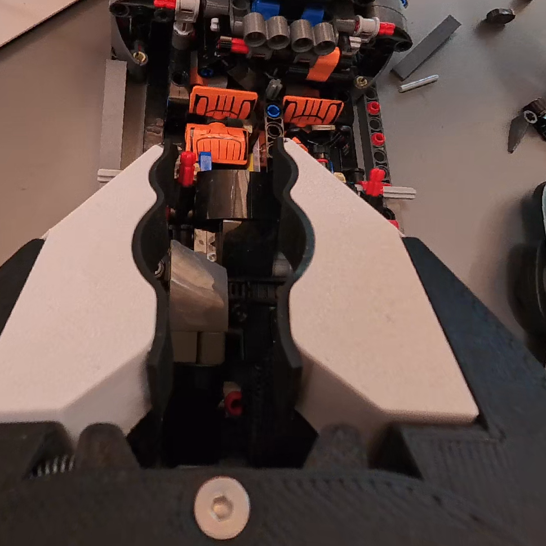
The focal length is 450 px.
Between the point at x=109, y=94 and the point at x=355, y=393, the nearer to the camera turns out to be the point at x=355, y=393.
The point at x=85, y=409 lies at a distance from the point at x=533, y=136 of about 10in.
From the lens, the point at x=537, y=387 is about 3in away.
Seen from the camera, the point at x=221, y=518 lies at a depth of 2in.
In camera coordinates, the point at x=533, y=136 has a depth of 9in.
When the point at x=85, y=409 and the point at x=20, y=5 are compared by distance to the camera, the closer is the point at x=85, y=409.
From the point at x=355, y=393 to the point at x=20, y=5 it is 8in.
